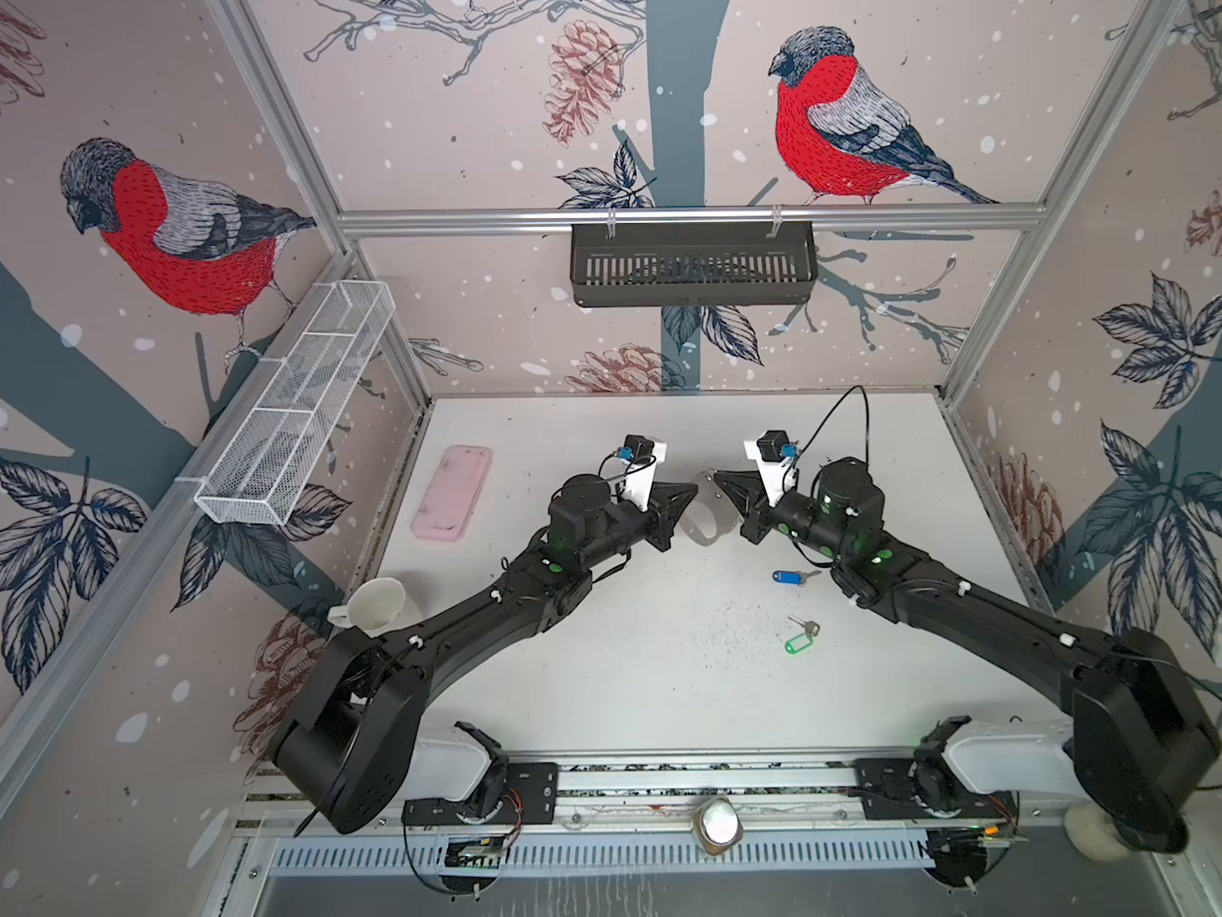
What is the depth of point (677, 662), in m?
0.867
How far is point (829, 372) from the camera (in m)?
1.254
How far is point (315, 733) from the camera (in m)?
0.441
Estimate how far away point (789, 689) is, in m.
0.842
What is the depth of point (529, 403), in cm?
125.8
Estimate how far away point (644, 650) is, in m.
0.880
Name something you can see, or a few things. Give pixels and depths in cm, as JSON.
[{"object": "green tagged key", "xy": [799, 643], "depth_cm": 88.3}, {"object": "pink plastic case", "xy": [445, 512], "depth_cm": 103.0}, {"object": "white wire mesh shelf", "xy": [321, 358], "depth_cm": 87.9}]
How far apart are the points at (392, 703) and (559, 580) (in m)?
0.226
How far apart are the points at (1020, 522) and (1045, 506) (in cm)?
8.5
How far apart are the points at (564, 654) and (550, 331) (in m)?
0.650
